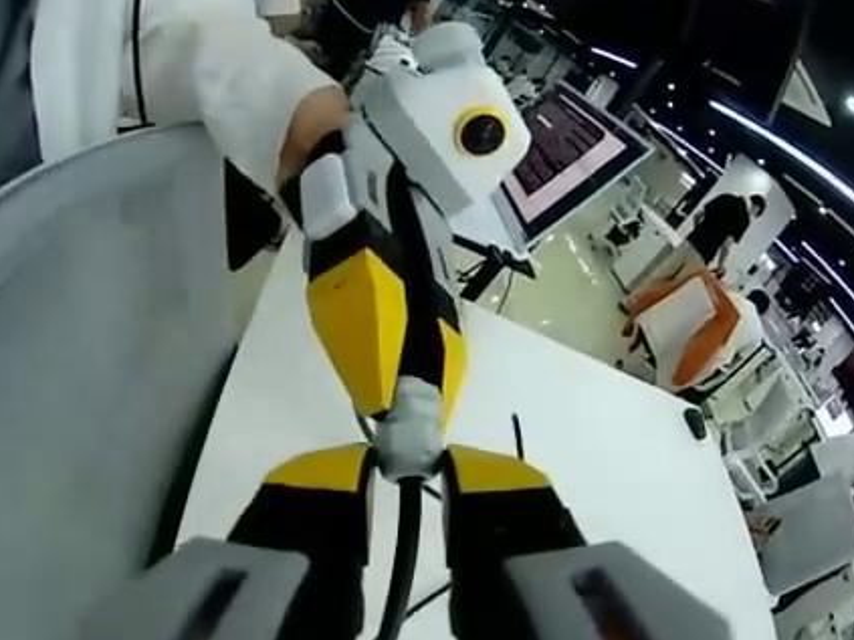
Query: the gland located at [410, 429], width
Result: 0.7 in
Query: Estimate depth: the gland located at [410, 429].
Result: 4.5 in
